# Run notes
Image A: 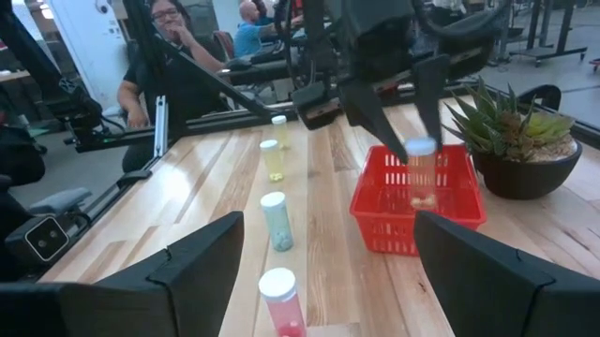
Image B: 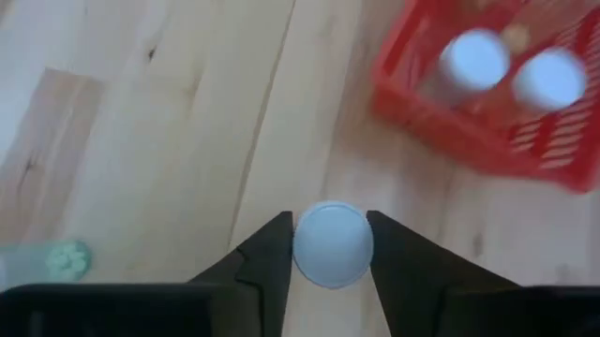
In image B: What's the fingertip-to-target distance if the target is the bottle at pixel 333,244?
0.6in.
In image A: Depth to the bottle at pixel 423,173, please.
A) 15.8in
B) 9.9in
B
